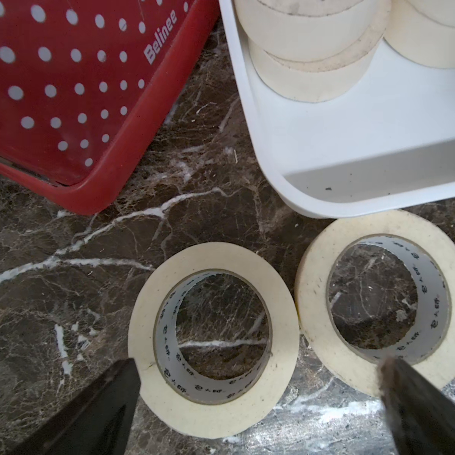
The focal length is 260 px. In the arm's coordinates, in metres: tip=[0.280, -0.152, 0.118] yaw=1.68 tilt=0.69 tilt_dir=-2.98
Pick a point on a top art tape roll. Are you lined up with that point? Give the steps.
Top art tape roll: at (303, 30)
Spot straight below the gripper: (265, 326)
Error right in the image: about 0.031 m
Error up in the image: about 0.187 m
Image right, in the arm's axes = (cos(yaw), sin(yaw)) = (cos(1.68), sin(1.68)) = (-0.109, 0.994)
Image up, in the arm's axes = (-sin(yaw), cos(yaw)) = (-0.994, -0.109)
Move = error right * image right + error up * image up = 0.031 * (-0.109, 0.994) + 0.187 * (-0.994, -0.109) = (-0.189, 0.010) m
New position = tip + move = (0.280, -0.152) + (-0.189, 0.010) = (0.091, -0.142) m
Length of the move = sqrt((-0.189)^2 + 0.010^2) = 0.189 m
Lined up (within 0.02 m)? 0.189 >= 0.02, so no
